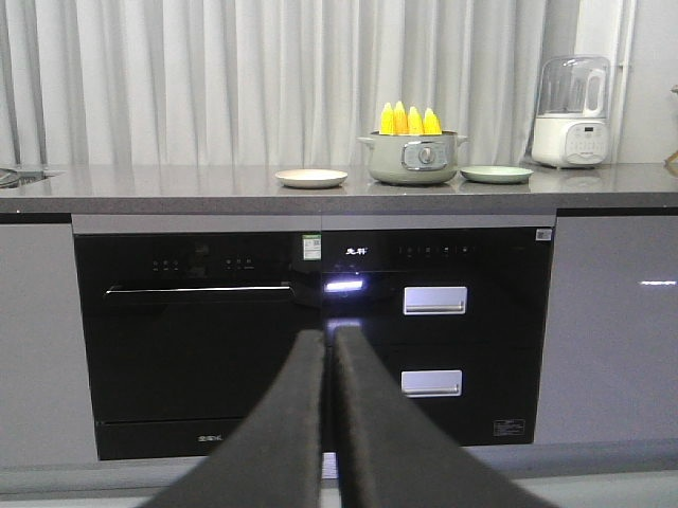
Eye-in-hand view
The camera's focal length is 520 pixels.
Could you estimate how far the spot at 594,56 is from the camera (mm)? approximately 1681 mm
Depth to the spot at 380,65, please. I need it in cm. approximately 177.9 cm
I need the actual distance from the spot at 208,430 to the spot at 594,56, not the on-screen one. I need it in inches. approximately 63.2 in
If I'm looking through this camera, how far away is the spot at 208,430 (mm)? approximately 1366 mm
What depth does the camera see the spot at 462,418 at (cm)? approximately 142.9 cm
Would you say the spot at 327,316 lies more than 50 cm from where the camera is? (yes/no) yes
